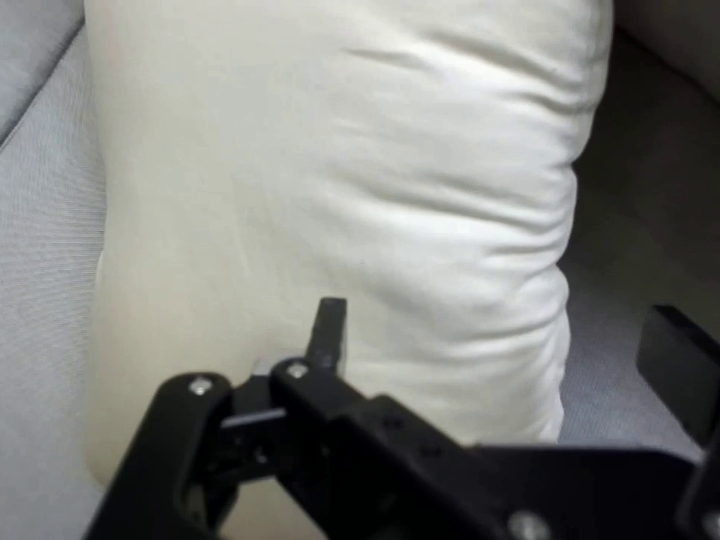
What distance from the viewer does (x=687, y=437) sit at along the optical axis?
33.3 cm

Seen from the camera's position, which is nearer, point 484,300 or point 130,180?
point 484,300

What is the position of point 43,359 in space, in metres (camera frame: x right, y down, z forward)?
(-0.230, 0.065, 0.411)

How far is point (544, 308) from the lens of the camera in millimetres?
202

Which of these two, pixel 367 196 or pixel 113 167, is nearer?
pixel 367 196

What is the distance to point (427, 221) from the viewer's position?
0.19 meters

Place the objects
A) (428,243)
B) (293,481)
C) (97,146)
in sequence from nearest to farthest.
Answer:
(293,481) < (428,243) < (97,146)

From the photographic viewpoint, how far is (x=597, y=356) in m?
0.34

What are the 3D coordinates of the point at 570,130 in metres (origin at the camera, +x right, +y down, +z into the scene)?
(0.073, -0.049, 0.188)

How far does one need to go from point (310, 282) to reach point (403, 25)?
0.312ft

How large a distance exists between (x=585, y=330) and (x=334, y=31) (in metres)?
0.24

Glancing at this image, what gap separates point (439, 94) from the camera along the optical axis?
0.18 meters

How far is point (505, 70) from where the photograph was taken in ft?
0.59

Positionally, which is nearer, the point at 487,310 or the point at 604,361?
the point at 487,310

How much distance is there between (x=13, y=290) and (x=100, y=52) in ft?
0.84

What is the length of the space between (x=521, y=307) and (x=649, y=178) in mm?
189

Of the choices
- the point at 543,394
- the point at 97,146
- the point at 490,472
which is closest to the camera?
the point at 490,472

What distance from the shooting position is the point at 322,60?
193mm

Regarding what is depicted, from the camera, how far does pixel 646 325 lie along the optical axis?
0.15 meters

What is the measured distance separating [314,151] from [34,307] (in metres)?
0.32

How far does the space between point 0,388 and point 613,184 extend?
0.45 metres

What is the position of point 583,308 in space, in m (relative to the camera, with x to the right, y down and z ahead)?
(0.140, 0.024, 0.340)

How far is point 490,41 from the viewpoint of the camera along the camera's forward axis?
0.577 feet
